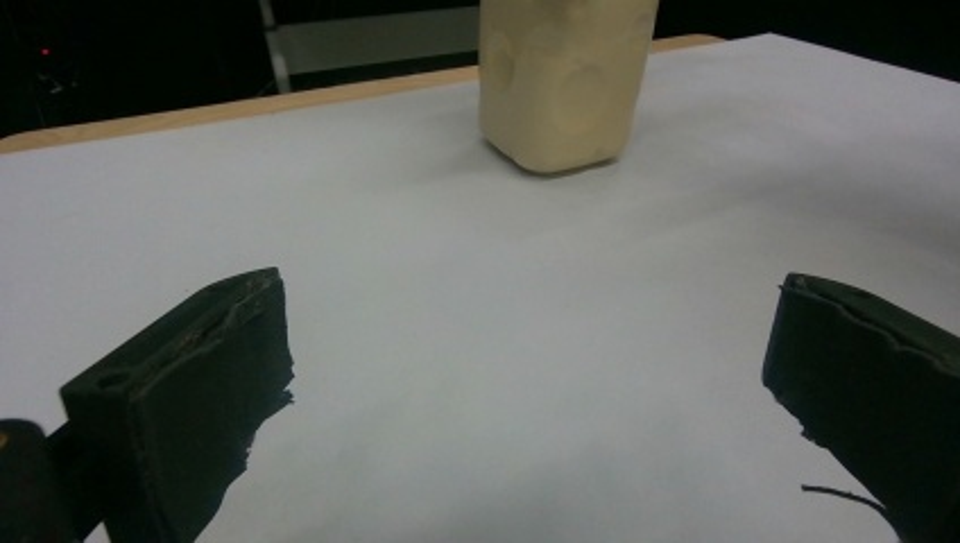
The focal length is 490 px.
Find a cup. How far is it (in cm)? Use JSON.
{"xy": [564, 78], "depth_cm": 26.6}
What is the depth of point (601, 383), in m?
0.188
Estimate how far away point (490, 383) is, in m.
0.187
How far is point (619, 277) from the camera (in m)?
0.237
